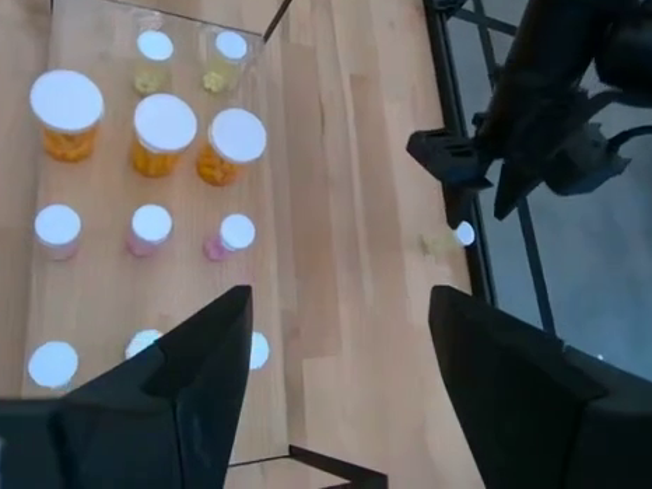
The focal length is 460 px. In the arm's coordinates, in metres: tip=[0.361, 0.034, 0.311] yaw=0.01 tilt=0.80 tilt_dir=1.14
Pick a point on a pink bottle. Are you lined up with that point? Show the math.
Pink bottle: at (234, 237)
Spot straight below the gripper: (152, 374)
Error right in the image ≈ 0.035 m
Error up in the image ≈ 0.093 m
Image right, in the arm's axes = (cos(yaw), sin(yaw)) = (cos(0.01), sin(0.01)) = (1.000, 0.010)
Image up, in the arm's axes = (-sin(yaw), cos(yaw)) = (-0.010, 1.000)
Move = error right * image right + error up * image up = 0.035 * (1.000, 0.010) + 0.093 * (-0.010, 1.000) = (0.034, 0.093) m
Target = tip + move = (0.361, 0.034) + (0.034, 0.093) = (0.395, 0.127) m
Length of the move = sqrt(0.034^2 + 0.093^2) = 0.099 m
Lined up (within 0.02 m)? 0.099 >= 0.02, so no
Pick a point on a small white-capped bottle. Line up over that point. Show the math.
Small white-capped bottle: at (58, 222)
Spot straight below the gripper: (152, 374)
Error right in the image ≈ -0.082 m
Error up in the image ≈ 0.086 m
Image right, in the arm's axes = (cos(yaw), sin(yaw)) = (cos(0.01), sin(0.01)) = (1.000, 0.010)
Image up, in the arm's axes = (-sin(yaw), cos(yaw)) = (-0.010, 1.000)
Move = error right * image right + error up * image up = -0.082 * (1.000, 0.010) + 0.086 * (-0.010, 1.000) = (-0.083, 0.085) m
Target = tip + move = (0.361, 0.034) + (-0.083, 0.085) = (0.278, 0.119) m
Length of the move = sqrt((-0.083)^2 + 0.085^2) = 0.119 m
Lined up before moving (within 0.02 m)? 0.119 >= 0.02, so no
